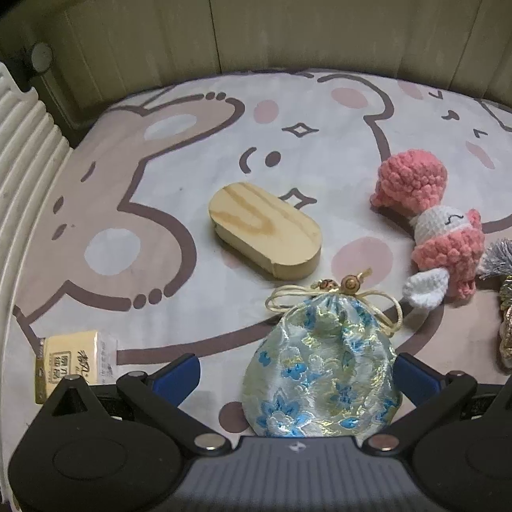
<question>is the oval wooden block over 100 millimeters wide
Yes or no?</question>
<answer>No.</answer>
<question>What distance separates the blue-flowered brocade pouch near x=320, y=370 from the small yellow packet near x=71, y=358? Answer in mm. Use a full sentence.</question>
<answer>Measured in 3D, the distance from the blue-flowered brocade pouch to the small yellow packet is 169 millimeters.</answer>
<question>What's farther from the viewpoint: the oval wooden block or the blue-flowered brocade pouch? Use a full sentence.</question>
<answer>Between the oval wooden block and the blue-flowered brocade pouch, the more distant from the lens is the oval wooden block.</answer>
